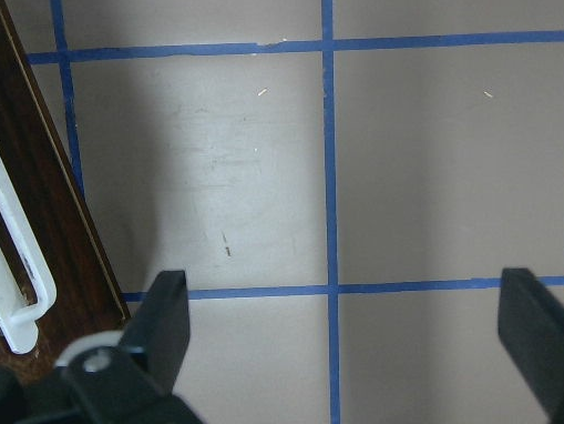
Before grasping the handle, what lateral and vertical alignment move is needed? Move 20.2 cm to the left and 10.1 cm down to align with the handle.
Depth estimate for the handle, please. 33.5 cm or so.
